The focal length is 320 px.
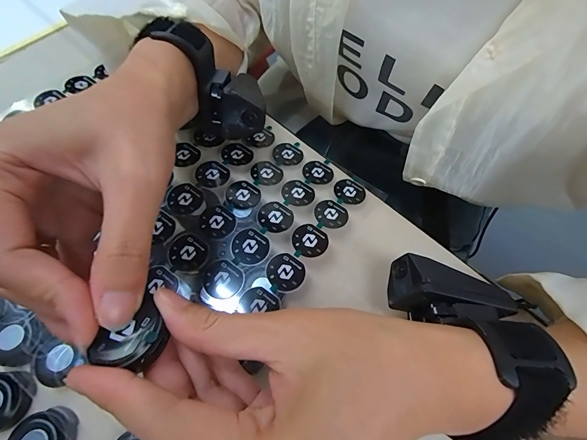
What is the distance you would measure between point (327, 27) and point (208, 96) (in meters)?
0.09

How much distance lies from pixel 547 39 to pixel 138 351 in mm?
213

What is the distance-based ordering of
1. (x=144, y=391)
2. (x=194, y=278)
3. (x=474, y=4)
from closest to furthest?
1. (x=144, y=391)
2. (x=474, y=4)
3. (x=194, y=278)

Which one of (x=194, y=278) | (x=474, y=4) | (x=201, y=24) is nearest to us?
(x=474, y=4)

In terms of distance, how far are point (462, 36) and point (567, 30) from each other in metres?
0.05

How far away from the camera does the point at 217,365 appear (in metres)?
0.14

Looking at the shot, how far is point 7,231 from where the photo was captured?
0.11 m

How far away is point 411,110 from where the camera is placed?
0.24 m

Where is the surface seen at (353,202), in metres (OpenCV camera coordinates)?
(0.045, -0.013, 0.241)

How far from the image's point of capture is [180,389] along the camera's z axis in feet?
0.41

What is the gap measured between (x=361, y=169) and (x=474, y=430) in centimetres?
24.8

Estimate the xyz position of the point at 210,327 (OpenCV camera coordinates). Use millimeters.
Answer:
(-33, 44, 129)

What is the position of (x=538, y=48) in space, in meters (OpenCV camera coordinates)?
(0.109, -0.076, 0.142)

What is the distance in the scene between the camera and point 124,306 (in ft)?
0.42

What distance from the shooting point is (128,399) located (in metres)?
0.11

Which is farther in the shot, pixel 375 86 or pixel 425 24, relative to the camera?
pixel 375 86

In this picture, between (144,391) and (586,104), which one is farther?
(586,104)

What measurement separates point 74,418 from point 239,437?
14.1 centimetres

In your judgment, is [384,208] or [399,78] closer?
[399,78]

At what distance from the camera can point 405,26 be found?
184 millimetres

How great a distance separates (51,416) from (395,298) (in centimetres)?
19.6

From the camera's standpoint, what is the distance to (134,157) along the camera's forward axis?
13.3 centimetres

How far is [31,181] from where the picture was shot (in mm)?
124
